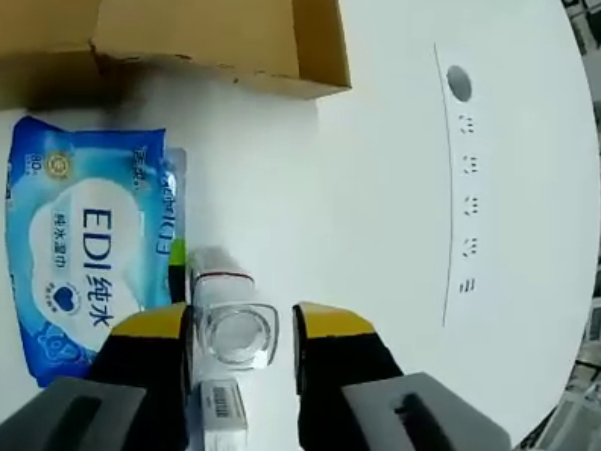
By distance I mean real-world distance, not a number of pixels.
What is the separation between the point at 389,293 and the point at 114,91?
0.893ft

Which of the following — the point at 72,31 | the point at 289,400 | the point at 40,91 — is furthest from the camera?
the point at 289,400

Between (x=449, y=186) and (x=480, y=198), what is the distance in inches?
2.09

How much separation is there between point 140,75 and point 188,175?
0.083 meters

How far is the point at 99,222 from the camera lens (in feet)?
0.517

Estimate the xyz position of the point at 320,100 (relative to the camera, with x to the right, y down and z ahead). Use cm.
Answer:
(1.8, -9.6, 23.7)

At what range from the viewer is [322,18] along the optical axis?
0.647ft

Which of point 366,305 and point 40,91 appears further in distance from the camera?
point 366,305

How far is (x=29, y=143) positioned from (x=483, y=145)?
1.333 feet

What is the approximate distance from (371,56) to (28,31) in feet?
0.974

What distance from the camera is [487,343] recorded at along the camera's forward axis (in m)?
0.340

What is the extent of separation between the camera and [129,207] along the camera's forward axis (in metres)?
0.164

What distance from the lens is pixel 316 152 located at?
0.782 feet

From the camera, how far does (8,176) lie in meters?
0.134

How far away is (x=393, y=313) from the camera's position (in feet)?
0.907

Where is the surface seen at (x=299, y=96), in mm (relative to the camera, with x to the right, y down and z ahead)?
(1, -95, 225)

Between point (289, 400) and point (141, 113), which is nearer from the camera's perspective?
point (141, 113)

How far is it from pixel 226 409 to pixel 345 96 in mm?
251

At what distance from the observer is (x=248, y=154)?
0.723 feet

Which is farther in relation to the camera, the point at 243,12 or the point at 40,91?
the point at 243,12

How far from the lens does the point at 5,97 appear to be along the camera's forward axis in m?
0.128

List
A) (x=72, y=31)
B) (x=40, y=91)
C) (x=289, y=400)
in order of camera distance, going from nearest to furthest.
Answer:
1. (x=40, y=91)
2. (x=72, y=31)
3. (x=289, y=400)

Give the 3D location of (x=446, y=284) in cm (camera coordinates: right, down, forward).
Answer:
(14.9, 6.4, 29.8)
